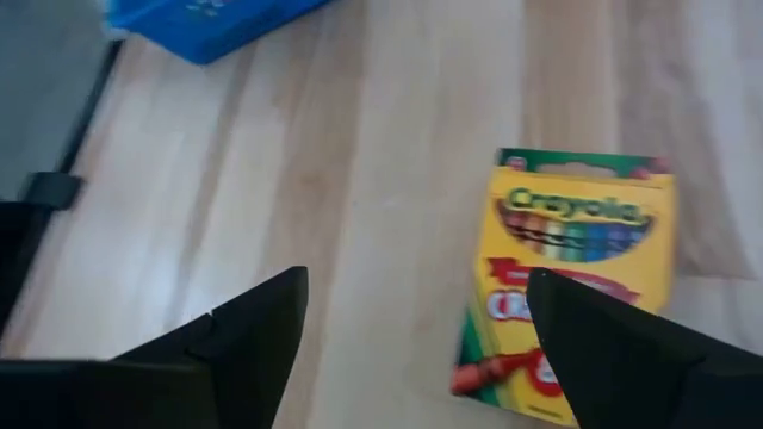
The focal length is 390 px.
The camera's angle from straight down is 28 degrees.
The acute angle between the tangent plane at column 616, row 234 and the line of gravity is 86 degrees.
